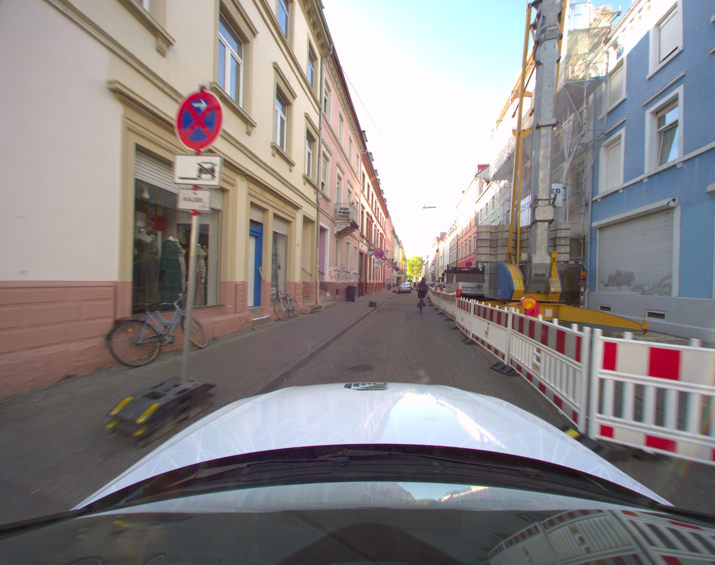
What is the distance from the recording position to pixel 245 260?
7058 millimetres

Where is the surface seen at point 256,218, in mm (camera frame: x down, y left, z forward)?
(-1808, 3132, 7896)

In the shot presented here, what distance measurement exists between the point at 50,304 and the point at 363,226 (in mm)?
21335

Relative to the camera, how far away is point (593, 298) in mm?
11278

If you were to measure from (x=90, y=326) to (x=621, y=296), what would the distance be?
1452 cm

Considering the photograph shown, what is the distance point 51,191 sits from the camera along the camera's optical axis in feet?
10.8

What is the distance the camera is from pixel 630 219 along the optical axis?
9493 millimetres

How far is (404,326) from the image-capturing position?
8.81 m

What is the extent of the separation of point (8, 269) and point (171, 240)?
284 centimetres

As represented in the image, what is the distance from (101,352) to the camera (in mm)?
3749

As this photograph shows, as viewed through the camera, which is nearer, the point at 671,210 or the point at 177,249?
the point at 177,249

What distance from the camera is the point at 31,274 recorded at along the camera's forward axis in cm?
313

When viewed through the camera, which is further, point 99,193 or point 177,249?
point 177,249

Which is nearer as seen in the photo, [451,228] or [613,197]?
[613,197]

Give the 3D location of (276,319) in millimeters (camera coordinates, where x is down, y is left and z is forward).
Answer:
(1196, 2664, 8313)

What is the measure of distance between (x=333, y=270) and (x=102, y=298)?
11.5 metres

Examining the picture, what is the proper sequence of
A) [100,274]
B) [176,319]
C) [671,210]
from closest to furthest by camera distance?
1. [100,274]
2. [176,319]
3. [671,210]

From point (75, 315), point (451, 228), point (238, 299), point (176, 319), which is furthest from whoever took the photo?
point (451, 228)

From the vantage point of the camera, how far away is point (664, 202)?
7.95 m

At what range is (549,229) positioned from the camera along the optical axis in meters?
10.1

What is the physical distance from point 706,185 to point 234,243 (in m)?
12.0

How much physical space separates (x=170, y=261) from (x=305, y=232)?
271 inches

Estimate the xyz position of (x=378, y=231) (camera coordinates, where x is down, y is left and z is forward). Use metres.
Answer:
(-6.21, -2.07, 34.22)
